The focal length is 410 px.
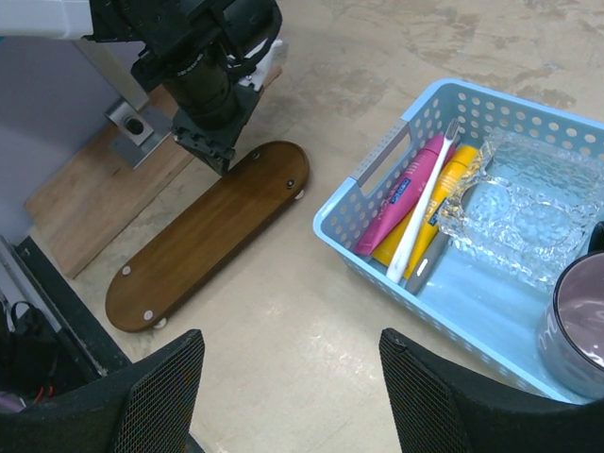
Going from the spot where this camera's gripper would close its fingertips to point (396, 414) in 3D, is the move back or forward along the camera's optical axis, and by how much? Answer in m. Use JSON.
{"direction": "back", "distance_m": 0.025}

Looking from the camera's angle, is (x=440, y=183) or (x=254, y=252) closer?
(x=440, y=183)

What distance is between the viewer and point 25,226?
711 mm

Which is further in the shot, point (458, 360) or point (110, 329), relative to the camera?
point (110, 329)

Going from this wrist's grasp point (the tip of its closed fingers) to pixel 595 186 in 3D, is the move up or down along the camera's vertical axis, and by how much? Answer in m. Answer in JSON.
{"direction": "up", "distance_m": 0.068}

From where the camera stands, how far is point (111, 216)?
59.1cm

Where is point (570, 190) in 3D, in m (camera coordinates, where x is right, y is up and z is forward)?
(0.229, 0.031, 0.349)

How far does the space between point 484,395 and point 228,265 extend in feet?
1.43

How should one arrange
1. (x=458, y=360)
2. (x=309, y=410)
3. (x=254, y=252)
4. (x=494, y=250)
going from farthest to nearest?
(x=254, y=252)
(x=309, y=410)
(x=458, y=360)
(x=494, y=250)

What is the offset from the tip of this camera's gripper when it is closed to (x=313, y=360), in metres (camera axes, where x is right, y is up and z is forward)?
(0.015, -0.094, 0.256)

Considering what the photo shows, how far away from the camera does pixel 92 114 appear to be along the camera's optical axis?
0.71 metres

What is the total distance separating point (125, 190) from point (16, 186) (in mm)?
223

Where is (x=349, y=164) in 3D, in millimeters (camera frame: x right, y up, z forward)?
(58, 76, 506)

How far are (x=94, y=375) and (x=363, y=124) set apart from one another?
45.4 cm

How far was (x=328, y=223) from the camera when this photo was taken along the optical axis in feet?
1.25

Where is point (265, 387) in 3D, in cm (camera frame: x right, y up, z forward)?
(-3.6, -16.0, 40.5)

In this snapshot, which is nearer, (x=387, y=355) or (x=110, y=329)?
(x=387, y=355)

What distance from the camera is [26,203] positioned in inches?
27.21

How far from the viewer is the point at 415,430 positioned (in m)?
0.10

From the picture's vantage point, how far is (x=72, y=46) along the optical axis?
63.9cm

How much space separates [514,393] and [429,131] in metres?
0.39

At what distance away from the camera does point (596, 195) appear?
0.30 m

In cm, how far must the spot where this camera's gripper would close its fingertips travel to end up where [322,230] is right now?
23.4

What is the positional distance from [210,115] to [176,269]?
188 mm

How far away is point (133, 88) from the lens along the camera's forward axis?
0.58 metres

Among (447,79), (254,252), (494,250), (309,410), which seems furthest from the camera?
(254,252)

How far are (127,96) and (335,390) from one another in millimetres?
482
